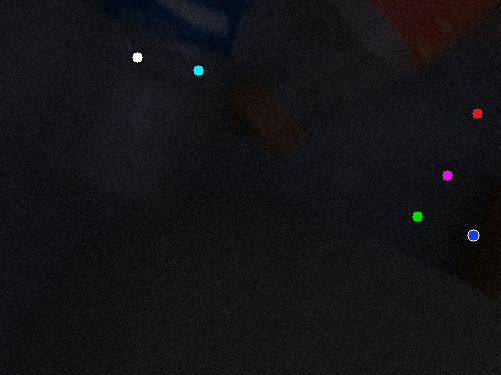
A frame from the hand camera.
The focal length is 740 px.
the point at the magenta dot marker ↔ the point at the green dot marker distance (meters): 0.027
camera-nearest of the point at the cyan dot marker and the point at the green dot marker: point at the cyan dot marker
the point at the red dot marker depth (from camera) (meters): 0.418
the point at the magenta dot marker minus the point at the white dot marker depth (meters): 0.115
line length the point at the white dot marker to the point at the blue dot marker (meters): 0.220
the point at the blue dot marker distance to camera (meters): 0.425
